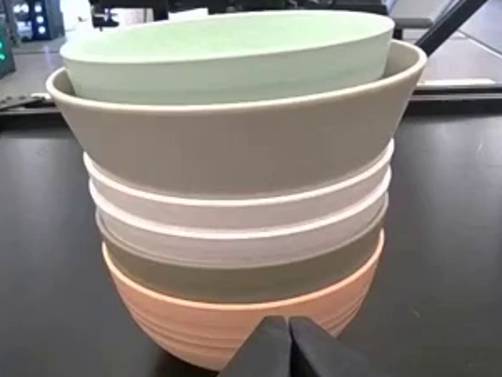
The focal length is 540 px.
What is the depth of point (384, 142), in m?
0.206
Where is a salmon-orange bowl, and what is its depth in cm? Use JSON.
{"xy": [199, 329], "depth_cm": 22.8}
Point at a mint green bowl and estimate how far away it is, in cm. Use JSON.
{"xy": [229, 59], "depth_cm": 18.5}
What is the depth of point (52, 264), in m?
0.426
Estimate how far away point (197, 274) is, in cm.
21.2
